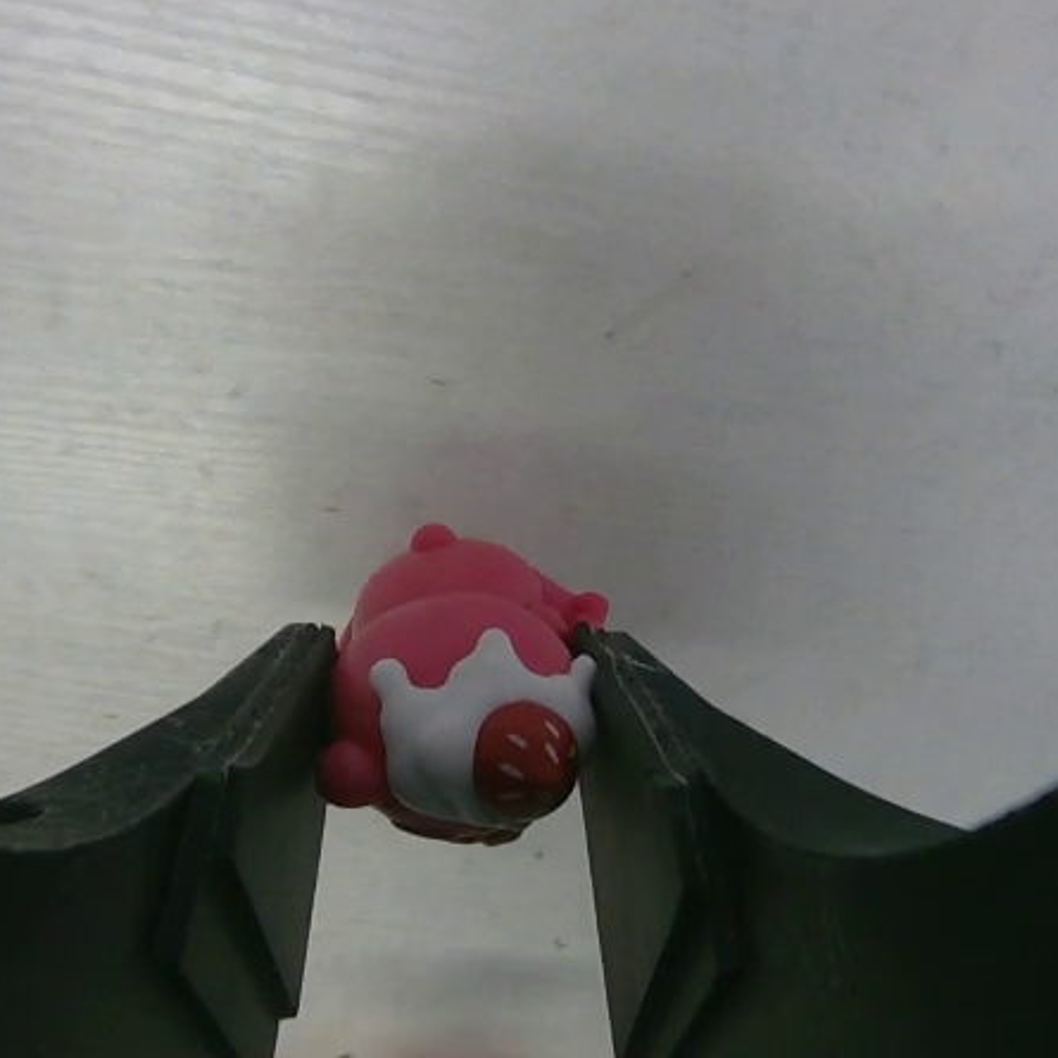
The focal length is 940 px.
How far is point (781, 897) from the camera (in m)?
0.06
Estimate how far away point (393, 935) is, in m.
0.22
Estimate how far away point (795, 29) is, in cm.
16.5
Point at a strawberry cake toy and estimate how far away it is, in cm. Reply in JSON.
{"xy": [460, 688], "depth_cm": 11.5}
